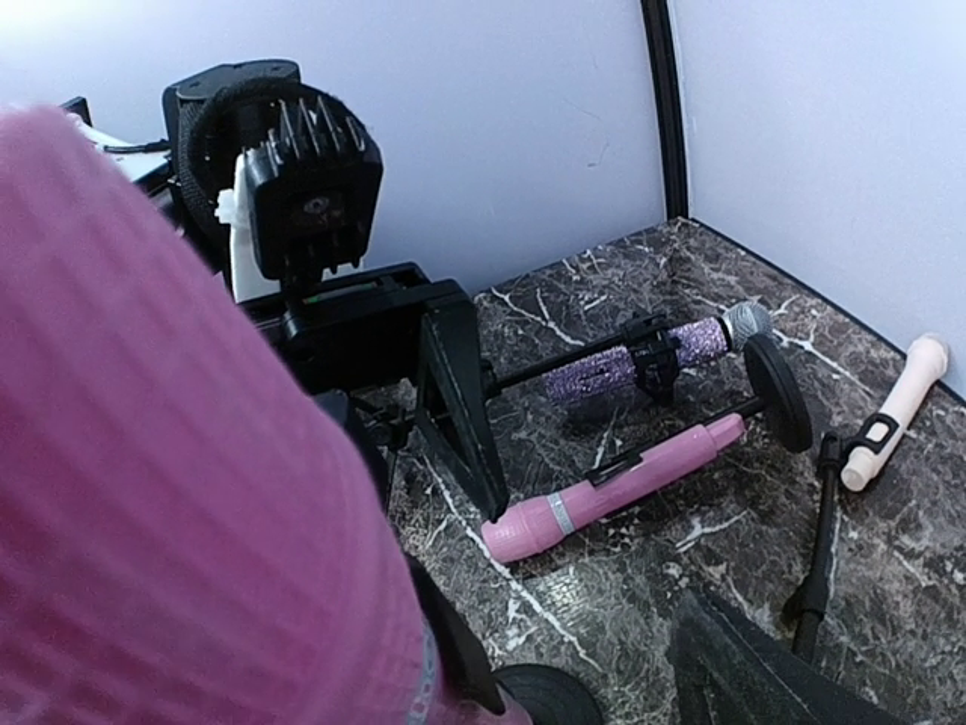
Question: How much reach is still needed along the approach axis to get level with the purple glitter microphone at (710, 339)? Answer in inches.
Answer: About 14.1 in.

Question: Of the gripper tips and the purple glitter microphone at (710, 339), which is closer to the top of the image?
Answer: The purple glitter microphone at (710, 339).

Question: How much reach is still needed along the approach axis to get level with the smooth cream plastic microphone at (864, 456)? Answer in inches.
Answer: About 8.4 in.

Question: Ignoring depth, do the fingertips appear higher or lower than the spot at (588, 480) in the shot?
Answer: Lower.

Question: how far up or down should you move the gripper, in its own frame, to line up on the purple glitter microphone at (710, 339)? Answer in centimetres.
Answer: Down by 8.7 cm.

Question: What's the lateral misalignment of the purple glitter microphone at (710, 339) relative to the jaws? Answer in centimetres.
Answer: Right by 22.6 cm.

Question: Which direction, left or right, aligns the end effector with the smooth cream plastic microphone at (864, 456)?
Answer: Right.

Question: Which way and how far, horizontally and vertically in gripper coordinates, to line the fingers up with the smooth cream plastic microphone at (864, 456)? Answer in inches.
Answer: Right by 12.9 in, then down by 5.1 in.

